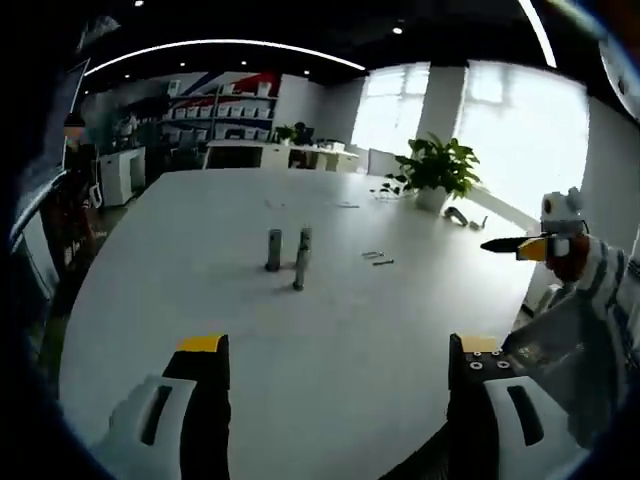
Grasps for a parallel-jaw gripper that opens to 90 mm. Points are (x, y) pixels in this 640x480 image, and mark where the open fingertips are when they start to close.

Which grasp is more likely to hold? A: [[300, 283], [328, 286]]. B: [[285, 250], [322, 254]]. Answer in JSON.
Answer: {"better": "B", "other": "misses"}

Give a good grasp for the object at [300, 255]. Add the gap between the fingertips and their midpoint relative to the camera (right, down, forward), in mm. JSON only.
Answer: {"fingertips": [[289, 258], [315, 261]], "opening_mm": 36, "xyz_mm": [-44, 22, 291]}

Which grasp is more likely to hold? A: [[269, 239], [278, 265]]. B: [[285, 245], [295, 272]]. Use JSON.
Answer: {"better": "A", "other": "slips"}

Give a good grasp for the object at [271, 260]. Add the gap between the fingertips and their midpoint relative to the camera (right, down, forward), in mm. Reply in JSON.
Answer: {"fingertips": [[261, 251], [287, 254]], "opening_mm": 40, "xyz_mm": [-87, 12, 295]}

